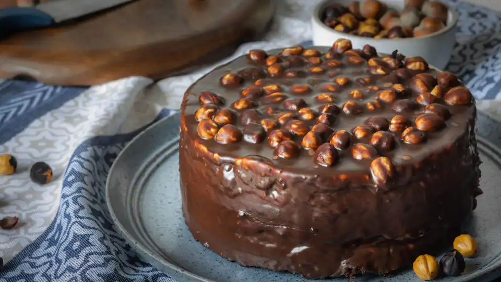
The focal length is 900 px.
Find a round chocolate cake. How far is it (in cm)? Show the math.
Position in the image: (327, 160)
Edges: (179, 162), (478, 158)
Span in the image = √((478 − 179)² + (162 − 158)²) = 299 px
Actual span ≈ 16.5 cm
Depth = focal length × actual span / span in the image = 900 × 16.5 / 299 = 49.7 cm
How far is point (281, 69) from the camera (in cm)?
57.3
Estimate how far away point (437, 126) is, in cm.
49.7
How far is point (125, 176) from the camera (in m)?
0.578
